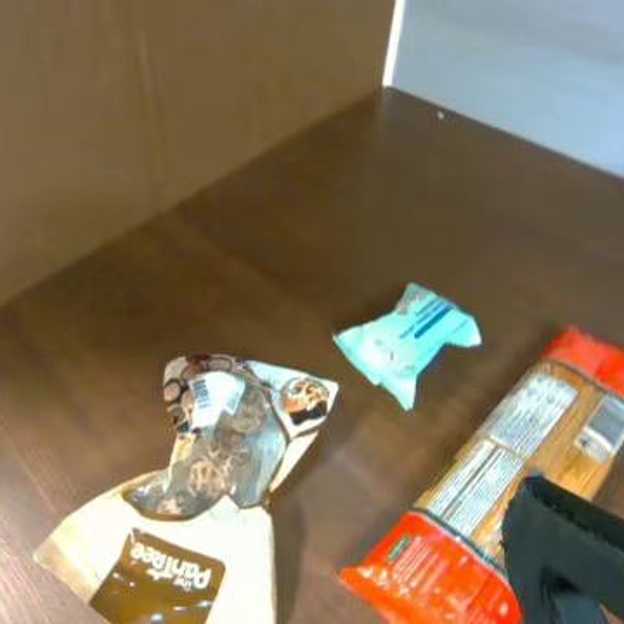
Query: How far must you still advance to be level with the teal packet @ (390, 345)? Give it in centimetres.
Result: About 32.3 cm.
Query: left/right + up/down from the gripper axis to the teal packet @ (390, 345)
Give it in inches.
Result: Right by 4.9 in / down by 5.9 in.
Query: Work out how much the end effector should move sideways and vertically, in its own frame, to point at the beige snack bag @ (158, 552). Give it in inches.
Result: Left by 1.9 in / down by 8.8 in.
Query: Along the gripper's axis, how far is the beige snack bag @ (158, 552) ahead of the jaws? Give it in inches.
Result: About 7.3 in.
